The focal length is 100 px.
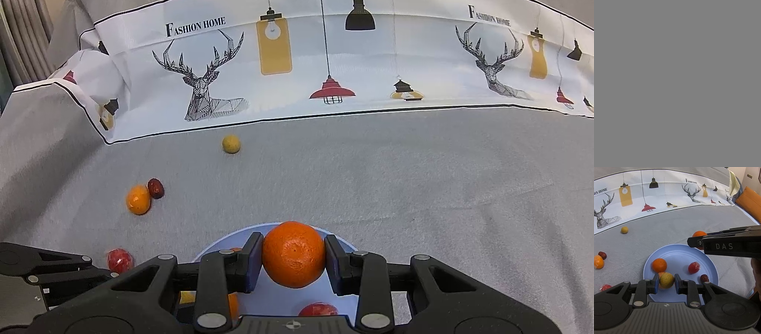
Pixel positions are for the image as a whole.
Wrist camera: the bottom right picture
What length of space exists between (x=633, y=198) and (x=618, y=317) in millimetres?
524

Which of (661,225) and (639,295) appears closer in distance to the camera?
(639,295)

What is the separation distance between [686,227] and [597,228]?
0.397 m

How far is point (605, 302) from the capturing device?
0.153 feet

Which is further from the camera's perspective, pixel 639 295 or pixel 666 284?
pixel 666 284

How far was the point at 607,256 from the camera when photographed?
237 mm

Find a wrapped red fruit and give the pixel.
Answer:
(606,287)

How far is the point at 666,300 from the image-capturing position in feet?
0.650

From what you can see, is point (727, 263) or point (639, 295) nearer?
point (639, 295)

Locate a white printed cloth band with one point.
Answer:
(644, 199)

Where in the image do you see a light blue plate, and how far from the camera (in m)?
(680, 252), 0.293 m

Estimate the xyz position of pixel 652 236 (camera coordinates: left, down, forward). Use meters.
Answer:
(0.088, -0.051, 0.329)

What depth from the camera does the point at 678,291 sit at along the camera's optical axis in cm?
9.6

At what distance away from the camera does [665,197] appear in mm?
517

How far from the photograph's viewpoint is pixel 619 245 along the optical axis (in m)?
0.277

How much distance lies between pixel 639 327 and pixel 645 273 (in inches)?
7.44

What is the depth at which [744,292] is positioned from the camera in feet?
0.791

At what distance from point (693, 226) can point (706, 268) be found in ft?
0.704

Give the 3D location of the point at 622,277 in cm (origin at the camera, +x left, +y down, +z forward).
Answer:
(14.2, 7.0, 21.2)

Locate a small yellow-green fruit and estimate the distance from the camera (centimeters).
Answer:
(666, 280), 13.1 centimeters

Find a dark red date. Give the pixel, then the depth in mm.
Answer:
(704, 277), 238 mm

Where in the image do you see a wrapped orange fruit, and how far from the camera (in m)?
(597, 262), 0.192 m

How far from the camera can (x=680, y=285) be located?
0.325 feet
